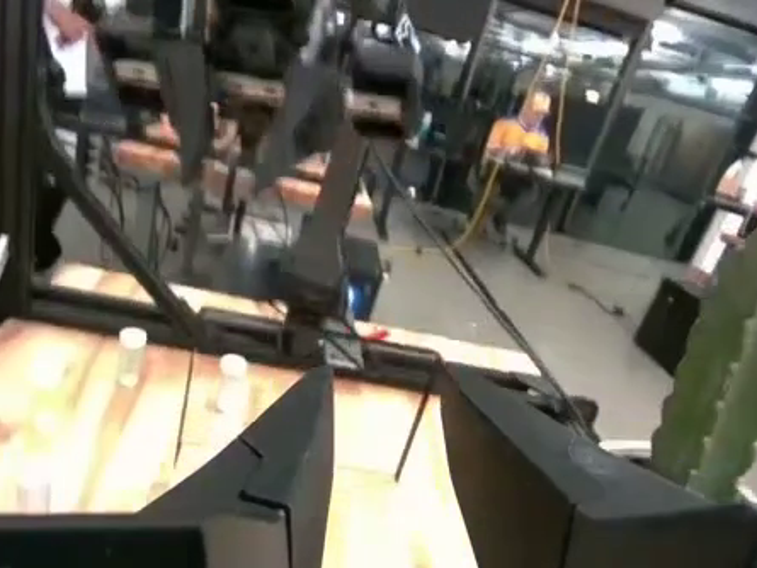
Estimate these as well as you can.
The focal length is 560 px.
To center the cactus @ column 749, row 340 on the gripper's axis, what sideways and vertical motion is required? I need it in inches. right 10.5 and down 4.0
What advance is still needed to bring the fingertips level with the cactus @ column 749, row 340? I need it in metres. 0.249
